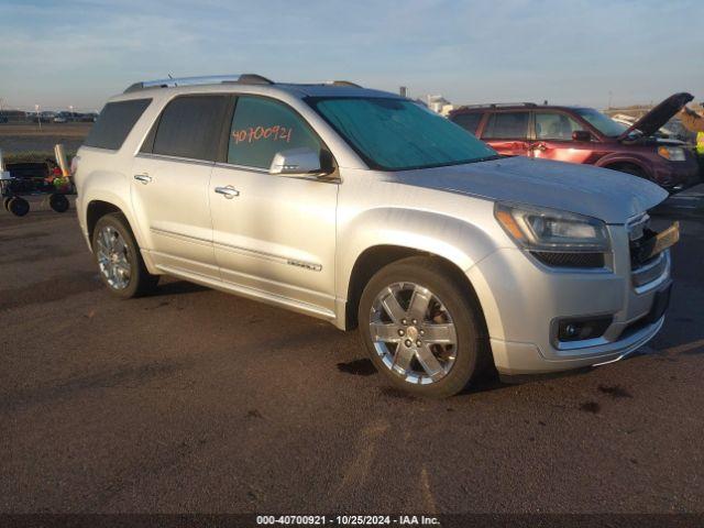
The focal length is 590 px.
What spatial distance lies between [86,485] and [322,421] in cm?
116

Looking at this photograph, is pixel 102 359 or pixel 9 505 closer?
pixel 9 505

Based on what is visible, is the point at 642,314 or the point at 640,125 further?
the point at 640,125

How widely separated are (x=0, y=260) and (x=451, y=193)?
625 centimetres

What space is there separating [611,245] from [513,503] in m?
1.37

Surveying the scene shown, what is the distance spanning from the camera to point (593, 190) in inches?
127

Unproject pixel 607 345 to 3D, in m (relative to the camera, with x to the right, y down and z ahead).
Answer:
(1.34, 0.43, 3.08)

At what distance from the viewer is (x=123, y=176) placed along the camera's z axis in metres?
4.93

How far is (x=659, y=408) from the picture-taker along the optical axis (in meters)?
3.20

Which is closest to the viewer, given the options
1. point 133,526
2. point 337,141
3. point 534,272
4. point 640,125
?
point 133,526

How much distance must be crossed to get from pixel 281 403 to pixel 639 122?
27.8 feet

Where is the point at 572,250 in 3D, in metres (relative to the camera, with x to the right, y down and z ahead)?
(1.10, -0.07, 2.94)

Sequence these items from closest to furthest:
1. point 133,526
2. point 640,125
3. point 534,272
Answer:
point 133,526
point 534,272
point 640,125

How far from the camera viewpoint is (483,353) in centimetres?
316

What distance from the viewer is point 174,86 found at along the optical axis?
4926 millimetres

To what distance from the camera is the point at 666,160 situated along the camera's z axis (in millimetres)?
9203

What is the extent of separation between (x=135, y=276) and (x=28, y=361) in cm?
128

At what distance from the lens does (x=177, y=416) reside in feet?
10.6

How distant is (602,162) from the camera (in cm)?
931

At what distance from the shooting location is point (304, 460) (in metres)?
2.79

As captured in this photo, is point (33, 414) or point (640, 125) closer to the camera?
point (33, 414)

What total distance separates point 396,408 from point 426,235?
0.98 metres

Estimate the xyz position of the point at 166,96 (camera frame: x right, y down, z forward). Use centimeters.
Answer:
(-154, -139, 488)
